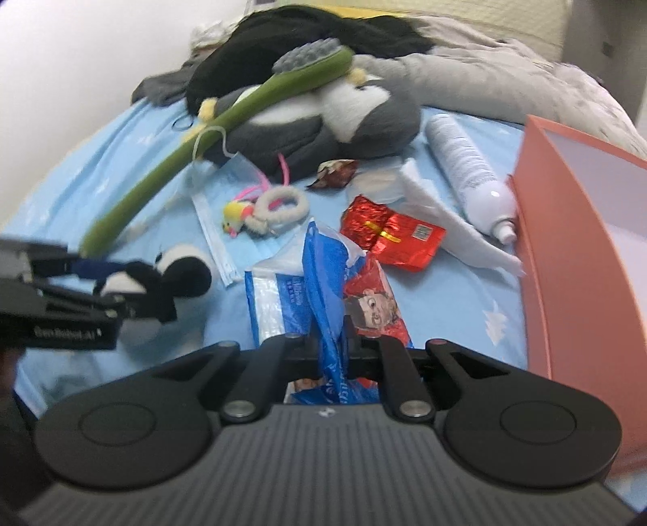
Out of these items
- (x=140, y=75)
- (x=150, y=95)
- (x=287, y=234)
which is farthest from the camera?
(x=140, y=75)

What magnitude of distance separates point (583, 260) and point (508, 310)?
0.096m

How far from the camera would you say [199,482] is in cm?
3.4

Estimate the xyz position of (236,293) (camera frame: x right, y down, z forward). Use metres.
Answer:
(-0.080, 0.037, 0.249)

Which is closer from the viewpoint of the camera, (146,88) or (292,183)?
(292,183)

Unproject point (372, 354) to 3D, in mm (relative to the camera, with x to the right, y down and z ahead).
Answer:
(14, 33, 93)

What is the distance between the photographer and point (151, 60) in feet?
3.939

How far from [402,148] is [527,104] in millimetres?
335

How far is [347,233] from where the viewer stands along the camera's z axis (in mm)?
286

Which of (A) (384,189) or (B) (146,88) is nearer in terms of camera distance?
(A) (384,189)

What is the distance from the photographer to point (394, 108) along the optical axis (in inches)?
13.43

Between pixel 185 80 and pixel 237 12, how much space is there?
132.1 centimetres

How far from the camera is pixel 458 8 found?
1.171 m

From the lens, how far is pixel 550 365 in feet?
0.511

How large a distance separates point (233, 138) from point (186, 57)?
1.756 meters

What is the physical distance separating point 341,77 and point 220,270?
280 millimetres

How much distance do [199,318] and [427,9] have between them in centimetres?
189.0

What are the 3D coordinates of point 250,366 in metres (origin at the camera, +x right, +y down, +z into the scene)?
(-0.021, 0.031, 0.075)

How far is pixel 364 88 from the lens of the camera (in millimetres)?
346

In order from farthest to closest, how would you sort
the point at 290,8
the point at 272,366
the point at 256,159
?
the point at 290,8 → the point at 256,159 → the point at 272,366

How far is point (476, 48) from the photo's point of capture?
74.6cm

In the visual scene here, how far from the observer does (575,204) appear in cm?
16.2
